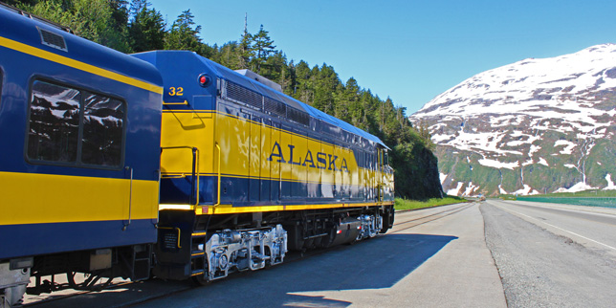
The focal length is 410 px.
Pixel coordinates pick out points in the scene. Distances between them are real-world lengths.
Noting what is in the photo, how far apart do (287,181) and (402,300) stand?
3.79 meters

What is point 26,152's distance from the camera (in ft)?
13.0

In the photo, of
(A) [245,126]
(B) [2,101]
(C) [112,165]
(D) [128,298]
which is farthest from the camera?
(A) [245,126]

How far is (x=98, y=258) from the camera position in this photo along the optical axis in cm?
484

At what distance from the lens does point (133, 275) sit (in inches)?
212

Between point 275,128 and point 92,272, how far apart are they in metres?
4.87

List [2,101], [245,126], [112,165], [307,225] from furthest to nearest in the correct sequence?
[307,225] → [245,126] → [112,165] → [2,101]

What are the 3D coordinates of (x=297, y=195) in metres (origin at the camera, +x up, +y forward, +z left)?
(-0.99, 9.80, 0.26)

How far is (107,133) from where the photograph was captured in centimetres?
498

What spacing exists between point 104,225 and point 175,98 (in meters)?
3.04

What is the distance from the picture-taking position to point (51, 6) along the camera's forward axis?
44281 millimetres

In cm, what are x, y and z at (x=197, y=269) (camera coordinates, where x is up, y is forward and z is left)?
(-190, 679, 182)

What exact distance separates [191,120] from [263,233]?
281 cm

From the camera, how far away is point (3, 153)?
12.3 ft

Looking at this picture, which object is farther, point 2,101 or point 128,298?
point 128,298

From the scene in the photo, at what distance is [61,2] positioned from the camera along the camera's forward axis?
4641 cm

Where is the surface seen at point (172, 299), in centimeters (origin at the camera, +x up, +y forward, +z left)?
(-230, 650, 214)

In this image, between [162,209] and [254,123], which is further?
[254,123]

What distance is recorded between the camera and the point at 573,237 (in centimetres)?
1756

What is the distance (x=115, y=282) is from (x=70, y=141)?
4.13 metres

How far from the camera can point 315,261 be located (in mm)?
10555

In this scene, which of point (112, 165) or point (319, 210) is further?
point (319, 210)

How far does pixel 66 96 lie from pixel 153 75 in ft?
4.78
